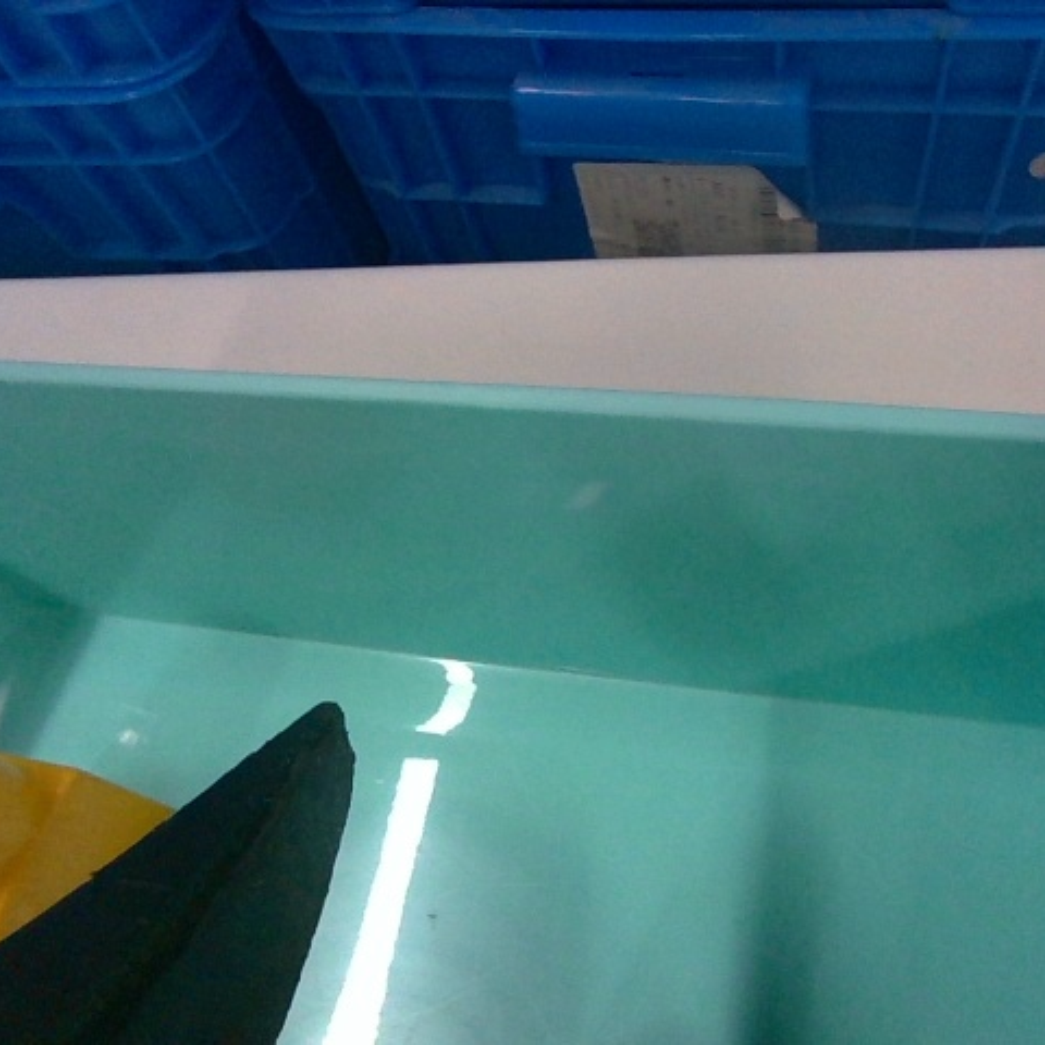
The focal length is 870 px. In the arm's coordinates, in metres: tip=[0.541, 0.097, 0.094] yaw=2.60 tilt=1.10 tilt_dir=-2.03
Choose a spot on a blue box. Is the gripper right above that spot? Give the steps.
Blue box: at (915, 129)
Where the gripper would land: (743, 906)
Offset right in the picture: about 0.071 m
Offset up in the picture: about 0.245 m
Picture right, in the arm's axes = (cos(yaw), sin(yaw)) = (cos(2.60), sin(2.60)) = (-0.857, 0.516)
Picture up, in the arm's axes = (-sin(yaw), cos(yaw)) = (-0.516, -0.857)
Move = offset right * picture right + offset up * picture up = 0.071 * (-0.857, 0.516) + 0.245 * (-0.516, -0.857) = (-0.187, -0.173) m
New position = tip + move = (0.541, 0.097) + (-0.187, -0.173) = (0.354, -0.076) m
Distance to move = sqrt((-0.187)^2 + (-0.173)^2) = 0.255 m
Lined up (within 0.02 m)? 0.255 >= 0.02, so no
